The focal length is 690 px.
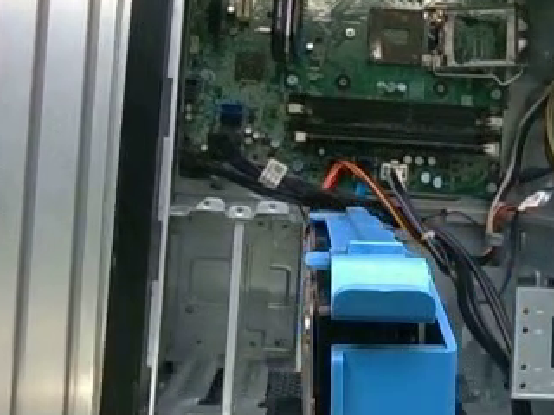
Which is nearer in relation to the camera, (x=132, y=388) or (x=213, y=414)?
(x=132, y=388)

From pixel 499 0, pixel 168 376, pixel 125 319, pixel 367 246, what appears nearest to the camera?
pixel 367 246

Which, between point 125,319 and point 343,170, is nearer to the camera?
point 125,319

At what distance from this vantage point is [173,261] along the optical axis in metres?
0.535

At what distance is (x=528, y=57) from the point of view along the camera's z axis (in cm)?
48.3

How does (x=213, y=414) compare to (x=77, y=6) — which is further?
(x=77, y=6)

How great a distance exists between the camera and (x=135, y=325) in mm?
366

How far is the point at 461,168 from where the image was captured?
1.688 feet

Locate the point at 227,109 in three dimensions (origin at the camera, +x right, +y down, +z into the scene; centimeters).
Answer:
(-3.6, -7.3, 51.0)

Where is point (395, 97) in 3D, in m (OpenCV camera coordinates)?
(0.090, -0.084, 0.513)

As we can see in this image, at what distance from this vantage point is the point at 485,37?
50.9 cm

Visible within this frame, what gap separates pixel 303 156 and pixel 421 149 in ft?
0.288

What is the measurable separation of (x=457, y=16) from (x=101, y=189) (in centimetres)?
30.5

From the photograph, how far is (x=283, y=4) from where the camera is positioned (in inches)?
17.47

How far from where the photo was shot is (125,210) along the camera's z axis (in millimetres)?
364

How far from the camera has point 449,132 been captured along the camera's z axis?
503 mm

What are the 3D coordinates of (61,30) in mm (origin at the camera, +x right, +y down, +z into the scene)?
(-169, -140, 538)

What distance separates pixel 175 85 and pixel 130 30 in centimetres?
3.7

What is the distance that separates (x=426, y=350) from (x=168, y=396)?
33.6 cm

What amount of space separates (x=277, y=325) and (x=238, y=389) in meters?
0.125

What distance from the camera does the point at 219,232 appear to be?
1.751 ft

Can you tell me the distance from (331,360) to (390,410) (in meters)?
0.012

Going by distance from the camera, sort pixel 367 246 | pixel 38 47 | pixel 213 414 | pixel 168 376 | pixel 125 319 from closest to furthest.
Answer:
pixel 367 246
pixel 125 319
pixel 213 414
pixel 168 376
pixel 38 47
